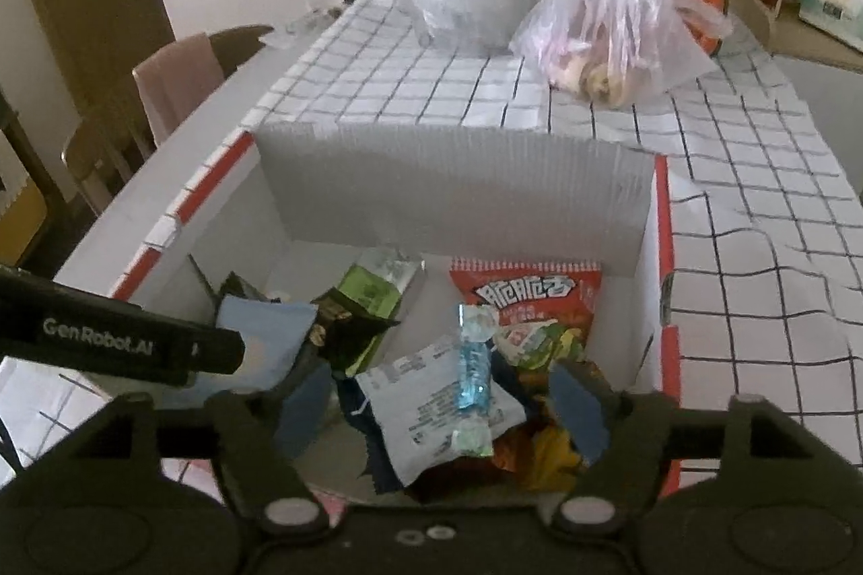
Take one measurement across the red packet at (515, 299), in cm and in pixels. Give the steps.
Actual size ≈ 8.1 cm
Edge pixels: (463, 298), (595, 302)
Size in the image = √((595 - 463)² + (302 - 298)²) = 132 px
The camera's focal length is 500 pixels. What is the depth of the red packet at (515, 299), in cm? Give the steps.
Distance = focal length × actual size / size in the image = 500 × 8.1 / 132 = 30.7 cm
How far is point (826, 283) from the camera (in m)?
0.304
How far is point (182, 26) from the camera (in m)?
1.073
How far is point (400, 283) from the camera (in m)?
0.335
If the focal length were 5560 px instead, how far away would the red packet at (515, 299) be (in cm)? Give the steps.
Distance = focal length × actual size / size in the image = 5560 × 8.1 / 132 = 341.2 cm
